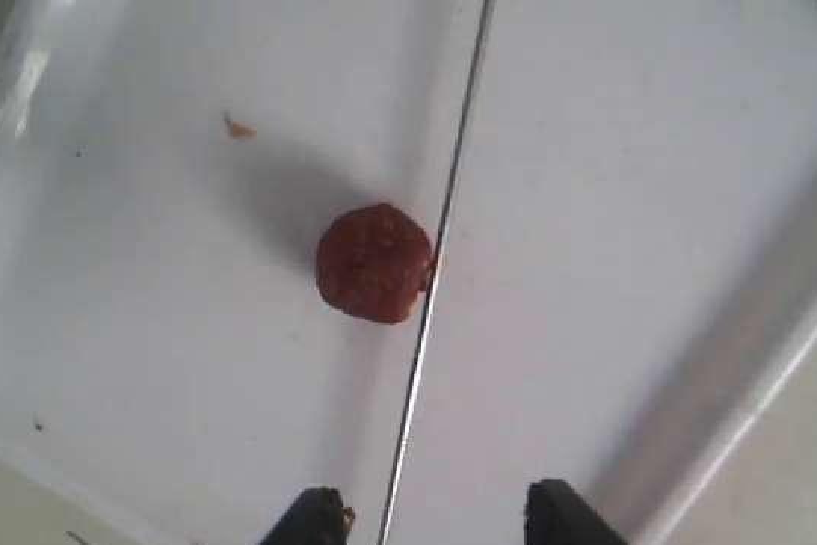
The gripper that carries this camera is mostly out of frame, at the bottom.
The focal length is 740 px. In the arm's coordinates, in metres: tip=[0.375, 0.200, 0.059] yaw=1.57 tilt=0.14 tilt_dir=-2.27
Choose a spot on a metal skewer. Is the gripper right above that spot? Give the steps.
Metal skewer: pixel (414, 384)
Where the gripper would land: (457, 394)
Gap right in the image ≈ -0.011 m
Gap up in the image ≈ 0.003 m
Image right, in the arm's axes = (cos(yaw), sin(yaw)) = (cos(1.57), sin(1.57)) = (0.001, 1.000)
Image up, in the arm's axes = (-sin(yaw), cos(yaw)) = (-1.000, 0.001)
Move = gap right × image right + gap up × image up = -0.011 × (0.001, 1.000) + 0.003 × (-1.000, 0.001) = (-0.003, -0.011) m
New position = tip + move = (0.375, 0.200) + (-0.003, -0.011) = (0.372, 0.189) m
Length of the move = √((-0.003)² + (-0.011)²) = 0.011 m
Lined up (within 0.02 m)? 0.011 < 0.02, so yes
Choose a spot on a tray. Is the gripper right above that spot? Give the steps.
Tray: pixel (683, 192)
Where the gripper would land: (457, 394)
Gap right in the image ≈ 0.050 m
Gap up in the image ≈ 0.052 m
Image right, in the arm's axes = (cos(yaw), sin(yaw)) = (cos(1.57), sin(1.57)) = (0.001, 1.000)
Image up, in the arm's axes = (-sin(yaw), cos(yaw)) = (-1.000, 0.001)
Move = gap right × image right + gap up × image up = 0.050 × (0.001, 1.000) + 0.052 × (-1.000, 0.001) = (-0.052, 0.050) m
New position = tip + move = (0.375, 0.200) + (-0.052, 0.050) = (0.323, 0.250) m
Length of the move = √((-0.052)² + 0.050²) = 0.072 m
Lined up (within 0.02 m)? 0.072 ≥ 0.02, so no
